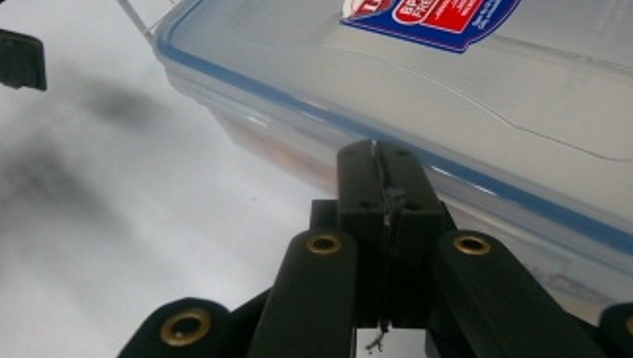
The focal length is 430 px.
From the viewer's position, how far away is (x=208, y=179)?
0.739 ft

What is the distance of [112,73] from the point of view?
298 millimetres

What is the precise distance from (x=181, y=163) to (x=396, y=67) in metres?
0.133

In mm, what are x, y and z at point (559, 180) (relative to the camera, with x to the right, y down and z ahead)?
(65, 1, 112)

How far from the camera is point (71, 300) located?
20.6 centimetres

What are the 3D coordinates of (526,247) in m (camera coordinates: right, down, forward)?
(0.052, 0.017, 0.105)

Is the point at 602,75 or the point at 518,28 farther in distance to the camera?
the point at 518,28

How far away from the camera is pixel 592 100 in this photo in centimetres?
13.2

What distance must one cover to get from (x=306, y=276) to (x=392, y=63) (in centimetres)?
12.1

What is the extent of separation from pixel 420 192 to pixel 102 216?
19.9 cm

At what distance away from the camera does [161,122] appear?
0.849 ft

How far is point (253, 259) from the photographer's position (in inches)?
7.63

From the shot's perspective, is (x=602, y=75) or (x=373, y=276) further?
(x=602, y=75)

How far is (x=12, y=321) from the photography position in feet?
0.682

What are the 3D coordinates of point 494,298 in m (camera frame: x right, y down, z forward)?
(0.026, 0.017, 0.061)

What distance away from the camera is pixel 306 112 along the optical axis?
14.3cm

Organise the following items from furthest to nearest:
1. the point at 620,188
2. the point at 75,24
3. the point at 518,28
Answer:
1. the point at 75,24
2. the point at 518,28
3. the point at 620,188

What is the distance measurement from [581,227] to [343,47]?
115 millimetres

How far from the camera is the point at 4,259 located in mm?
230

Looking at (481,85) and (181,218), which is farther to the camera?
(181,218)

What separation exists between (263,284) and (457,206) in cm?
10.3

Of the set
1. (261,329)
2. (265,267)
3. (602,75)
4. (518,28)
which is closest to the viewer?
(261,329)

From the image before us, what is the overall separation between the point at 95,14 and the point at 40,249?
0.213 m
